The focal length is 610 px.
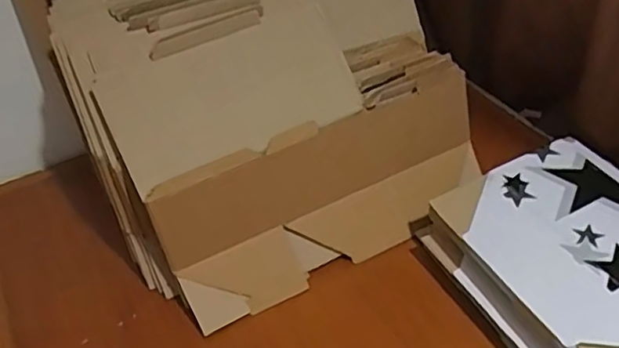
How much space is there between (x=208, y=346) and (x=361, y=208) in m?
0.24

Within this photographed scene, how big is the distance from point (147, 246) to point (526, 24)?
0.67 m

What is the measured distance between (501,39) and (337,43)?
40.8cm

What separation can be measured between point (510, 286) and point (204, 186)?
1.090ft

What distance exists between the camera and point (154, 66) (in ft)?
2.20

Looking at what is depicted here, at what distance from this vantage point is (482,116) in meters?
0.78

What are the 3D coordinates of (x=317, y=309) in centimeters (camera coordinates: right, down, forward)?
(0.9, 15.3, 69.0)

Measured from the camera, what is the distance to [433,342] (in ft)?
2.11

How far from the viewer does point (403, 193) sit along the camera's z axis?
76.0 centimetres

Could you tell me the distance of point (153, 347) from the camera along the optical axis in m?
0.68

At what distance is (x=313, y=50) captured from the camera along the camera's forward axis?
0.73m

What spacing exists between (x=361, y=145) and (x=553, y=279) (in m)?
0.26

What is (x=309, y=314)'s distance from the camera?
68.5cm

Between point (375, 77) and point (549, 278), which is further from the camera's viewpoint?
point (375, 77)

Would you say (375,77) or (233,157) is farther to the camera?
(375,77)

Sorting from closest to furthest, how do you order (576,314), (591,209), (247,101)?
(576,314), (591,209), (247,101)

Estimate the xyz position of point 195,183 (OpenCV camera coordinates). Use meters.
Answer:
(-0.120, 0.010, 0.644)

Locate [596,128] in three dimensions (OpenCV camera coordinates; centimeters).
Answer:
(38.3, -6.0, 81.8)

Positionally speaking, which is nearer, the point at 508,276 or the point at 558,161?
the point at 508,276

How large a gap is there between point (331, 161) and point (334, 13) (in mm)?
181

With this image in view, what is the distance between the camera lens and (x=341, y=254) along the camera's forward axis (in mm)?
736

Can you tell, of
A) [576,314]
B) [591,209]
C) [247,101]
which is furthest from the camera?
[247,101]

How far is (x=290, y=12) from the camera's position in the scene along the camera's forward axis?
0.71 meters
